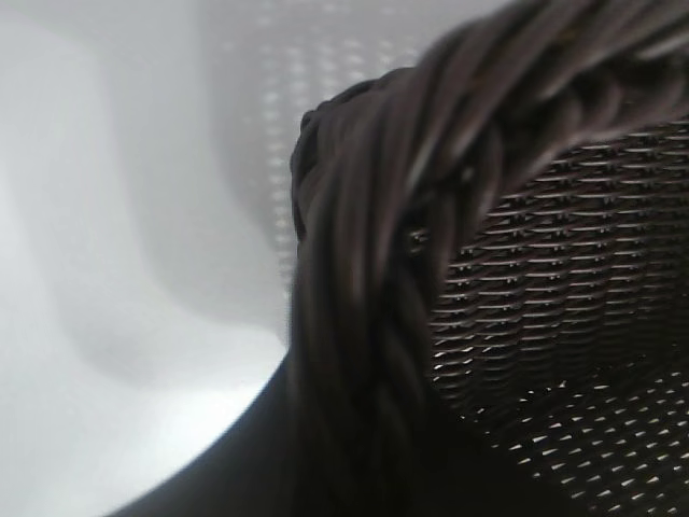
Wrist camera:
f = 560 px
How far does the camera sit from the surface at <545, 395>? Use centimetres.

25.3 centimetres

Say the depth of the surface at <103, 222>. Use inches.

7.6 inches

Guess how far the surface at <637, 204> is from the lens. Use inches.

9.1 inches

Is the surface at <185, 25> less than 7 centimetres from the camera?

No

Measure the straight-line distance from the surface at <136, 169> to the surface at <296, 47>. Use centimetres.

7.0 centimetres

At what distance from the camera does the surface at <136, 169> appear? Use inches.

7.5 inches

